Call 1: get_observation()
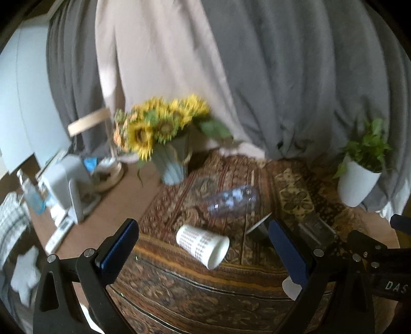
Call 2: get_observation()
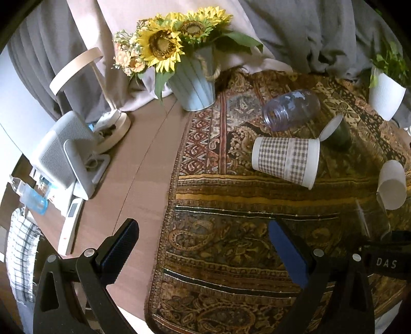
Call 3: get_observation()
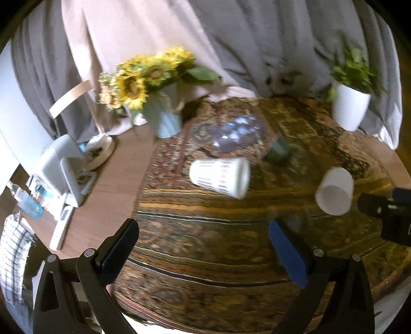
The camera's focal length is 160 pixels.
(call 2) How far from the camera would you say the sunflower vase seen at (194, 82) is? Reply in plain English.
318mm.
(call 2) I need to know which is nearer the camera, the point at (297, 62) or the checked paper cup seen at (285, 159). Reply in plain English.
The checked paper cup seen at (285, 159) is nearer.
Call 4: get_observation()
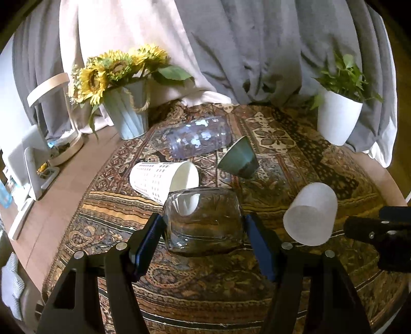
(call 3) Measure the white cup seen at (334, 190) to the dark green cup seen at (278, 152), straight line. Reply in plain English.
It comes to 132mm.
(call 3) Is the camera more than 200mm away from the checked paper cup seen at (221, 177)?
yes
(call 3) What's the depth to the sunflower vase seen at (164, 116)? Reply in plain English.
Estimated at 423mm.
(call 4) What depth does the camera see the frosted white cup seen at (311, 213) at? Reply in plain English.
The depth is 144mm.
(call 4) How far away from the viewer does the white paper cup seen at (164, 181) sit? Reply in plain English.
Looks like 190mm.
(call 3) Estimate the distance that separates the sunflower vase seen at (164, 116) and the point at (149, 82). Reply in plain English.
About 136mm apart.
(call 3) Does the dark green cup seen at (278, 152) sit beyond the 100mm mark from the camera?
yes
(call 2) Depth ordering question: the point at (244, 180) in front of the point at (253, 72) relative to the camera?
yes
